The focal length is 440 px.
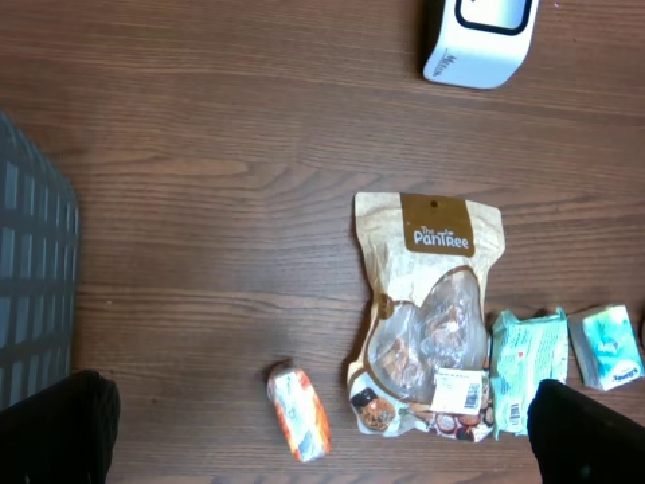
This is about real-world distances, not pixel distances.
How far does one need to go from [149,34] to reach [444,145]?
1.018 ft

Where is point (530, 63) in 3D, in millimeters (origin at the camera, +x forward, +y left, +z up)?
(477, -228, 195)

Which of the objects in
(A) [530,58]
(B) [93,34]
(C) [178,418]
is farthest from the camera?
(A) [530,58]

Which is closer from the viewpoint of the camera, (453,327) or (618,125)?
(453,327)

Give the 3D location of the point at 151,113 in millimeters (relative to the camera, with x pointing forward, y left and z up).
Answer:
(409, 161, 121)

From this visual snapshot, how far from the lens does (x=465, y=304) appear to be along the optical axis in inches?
15.81

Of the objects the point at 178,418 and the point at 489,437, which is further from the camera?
the point at 489,437

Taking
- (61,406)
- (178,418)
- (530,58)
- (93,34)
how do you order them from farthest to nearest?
(530,58), (93,34), (178,418), (61,406)

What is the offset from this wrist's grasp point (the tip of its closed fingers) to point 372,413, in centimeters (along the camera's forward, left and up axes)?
(28.6, -4.5, -11.6)

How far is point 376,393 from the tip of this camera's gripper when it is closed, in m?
0.309

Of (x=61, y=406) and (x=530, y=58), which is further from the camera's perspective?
(x=530, y=58)

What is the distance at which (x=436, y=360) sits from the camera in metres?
0.389

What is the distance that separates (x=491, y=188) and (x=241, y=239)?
0.854ft

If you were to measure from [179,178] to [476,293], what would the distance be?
298 mm

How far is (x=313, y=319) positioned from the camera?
410 mm

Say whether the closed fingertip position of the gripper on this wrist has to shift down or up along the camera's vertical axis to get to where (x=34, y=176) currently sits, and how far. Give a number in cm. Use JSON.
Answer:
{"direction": "up", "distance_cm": 7.3}

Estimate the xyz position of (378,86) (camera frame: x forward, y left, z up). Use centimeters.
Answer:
(44.7, -5.7, 15.9)

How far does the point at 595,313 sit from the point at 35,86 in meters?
0.575

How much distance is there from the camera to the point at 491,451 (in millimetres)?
423

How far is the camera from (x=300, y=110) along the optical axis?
431 mm

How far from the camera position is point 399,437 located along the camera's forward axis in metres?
0.411

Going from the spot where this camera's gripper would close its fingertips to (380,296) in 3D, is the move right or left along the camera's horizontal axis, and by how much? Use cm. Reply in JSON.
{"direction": "right", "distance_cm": 5.4}

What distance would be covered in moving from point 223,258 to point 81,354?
147 millimetres

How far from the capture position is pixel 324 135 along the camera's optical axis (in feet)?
1.418

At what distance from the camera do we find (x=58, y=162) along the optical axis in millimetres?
391

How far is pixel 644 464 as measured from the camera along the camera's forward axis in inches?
2.52

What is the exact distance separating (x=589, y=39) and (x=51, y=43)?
1.851 feet
